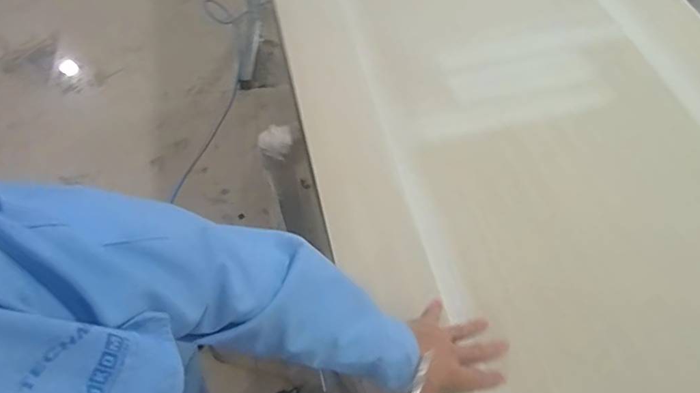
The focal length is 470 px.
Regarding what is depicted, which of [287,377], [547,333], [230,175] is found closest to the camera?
[547,333]

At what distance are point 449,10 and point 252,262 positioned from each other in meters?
0.706

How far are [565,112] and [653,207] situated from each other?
203 millimetres

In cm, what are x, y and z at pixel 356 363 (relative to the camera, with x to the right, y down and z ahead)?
(0.6, 16.7, 49.0)

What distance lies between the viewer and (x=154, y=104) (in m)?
1.854

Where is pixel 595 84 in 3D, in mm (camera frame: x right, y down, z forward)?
(422, -194, 820)

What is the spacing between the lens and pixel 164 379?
0.299 m

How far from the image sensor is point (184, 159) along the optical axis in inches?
67.51

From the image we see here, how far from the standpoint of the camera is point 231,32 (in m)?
1.959

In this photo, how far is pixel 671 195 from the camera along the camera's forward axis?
728 millimetres

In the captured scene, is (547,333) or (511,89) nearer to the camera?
(547,333)

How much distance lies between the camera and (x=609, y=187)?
771 mm

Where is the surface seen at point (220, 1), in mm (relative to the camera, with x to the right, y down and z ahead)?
(-556, -843, 1983)

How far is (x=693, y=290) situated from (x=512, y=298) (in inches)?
9.26

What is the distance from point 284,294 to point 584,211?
565 mm

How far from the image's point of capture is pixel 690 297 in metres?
0.656

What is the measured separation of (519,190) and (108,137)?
1625mm

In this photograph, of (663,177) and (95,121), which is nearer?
(663,177)

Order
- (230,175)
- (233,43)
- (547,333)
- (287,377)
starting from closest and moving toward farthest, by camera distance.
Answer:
(547,333)
(287,377)
(230,175)
(233,43)

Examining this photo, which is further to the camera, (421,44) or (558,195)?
(421,44)

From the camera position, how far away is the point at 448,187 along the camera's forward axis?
0.857 metres

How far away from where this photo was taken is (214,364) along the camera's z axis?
1353 millimetres

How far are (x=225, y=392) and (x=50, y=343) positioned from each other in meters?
1.240
